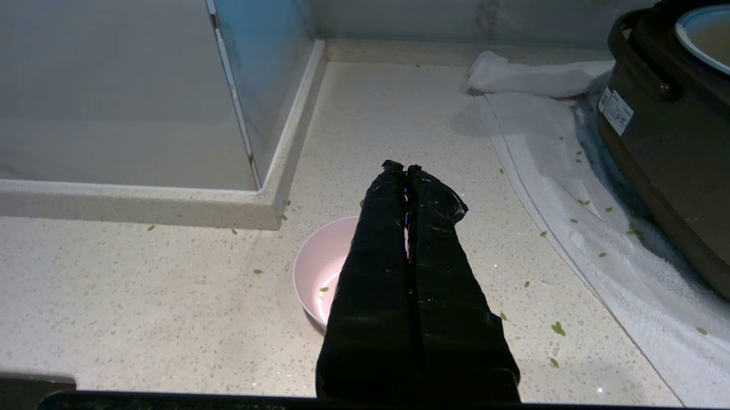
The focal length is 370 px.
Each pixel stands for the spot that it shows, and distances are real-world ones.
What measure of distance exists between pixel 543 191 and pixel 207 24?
0.392 m

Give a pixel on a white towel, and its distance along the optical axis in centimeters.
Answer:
[570, 188], 45.0 centimeters

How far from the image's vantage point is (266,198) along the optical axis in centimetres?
38.1

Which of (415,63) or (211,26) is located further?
(415,63)

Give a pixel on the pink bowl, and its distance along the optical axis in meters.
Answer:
(320, 274), 0.355 meters

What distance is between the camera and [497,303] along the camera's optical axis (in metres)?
0.347

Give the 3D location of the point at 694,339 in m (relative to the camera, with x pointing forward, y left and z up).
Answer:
(0.316, -0.280, -0.110)

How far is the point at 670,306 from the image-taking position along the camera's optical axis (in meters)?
0.337

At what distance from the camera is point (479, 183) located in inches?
18.19

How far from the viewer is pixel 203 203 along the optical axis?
0.381 m

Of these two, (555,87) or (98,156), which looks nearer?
(98,156)

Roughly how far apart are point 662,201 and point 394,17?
1.625 feet

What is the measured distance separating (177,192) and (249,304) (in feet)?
0.465

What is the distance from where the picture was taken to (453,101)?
0.591 meters

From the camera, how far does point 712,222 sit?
0.313 metres

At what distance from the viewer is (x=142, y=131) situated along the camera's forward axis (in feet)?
1.098

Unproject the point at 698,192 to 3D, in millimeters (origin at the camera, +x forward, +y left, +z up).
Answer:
(321, -289, 16)

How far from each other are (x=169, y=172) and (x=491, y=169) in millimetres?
375

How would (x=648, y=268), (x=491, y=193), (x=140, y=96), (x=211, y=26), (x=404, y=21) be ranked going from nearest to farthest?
(x=211, y=26), (x=140, y=96), (x=648, y=268), (x=491, y=193), (x=404, y=21)
